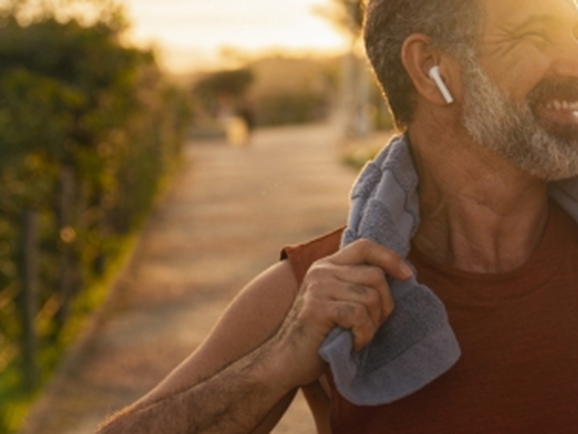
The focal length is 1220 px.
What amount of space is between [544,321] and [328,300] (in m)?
0.45

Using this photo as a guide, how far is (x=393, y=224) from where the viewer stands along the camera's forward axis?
7.00 feet

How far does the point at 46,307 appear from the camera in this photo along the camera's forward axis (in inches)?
412

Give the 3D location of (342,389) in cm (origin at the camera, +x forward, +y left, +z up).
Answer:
(197, -9, -28)

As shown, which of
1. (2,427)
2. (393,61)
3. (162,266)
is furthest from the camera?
(162,266)

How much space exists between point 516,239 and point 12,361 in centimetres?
737

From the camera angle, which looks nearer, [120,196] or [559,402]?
[559,402]

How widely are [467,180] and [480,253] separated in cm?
14

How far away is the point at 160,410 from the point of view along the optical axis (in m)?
2.15

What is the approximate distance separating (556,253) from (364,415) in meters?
0.49

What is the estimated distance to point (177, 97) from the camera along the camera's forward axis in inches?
1287

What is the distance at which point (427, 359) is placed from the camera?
2007 millimetres

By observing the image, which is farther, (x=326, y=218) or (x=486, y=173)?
(x=326, y=218)

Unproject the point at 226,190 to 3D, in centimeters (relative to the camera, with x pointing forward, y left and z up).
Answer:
(2522, 129, 55)

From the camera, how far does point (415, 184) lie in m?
2.29

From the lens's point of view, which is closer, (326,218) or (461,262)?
(461,262)

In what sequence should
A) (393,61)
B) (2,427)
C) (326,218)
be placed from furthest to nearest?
(326,218) > (2,427) > (393,61)

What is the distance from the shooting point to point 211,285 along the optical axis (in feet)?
42.3

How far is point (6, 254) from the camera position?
8.95m

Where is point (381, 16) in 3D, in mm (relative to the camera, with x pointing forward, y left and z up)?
(2383, -183, 395)

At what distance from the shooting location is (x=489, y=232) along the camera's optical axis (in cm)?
235

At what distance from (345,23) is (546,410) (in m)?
56.2

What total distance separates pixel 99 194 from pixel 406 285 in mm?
11862
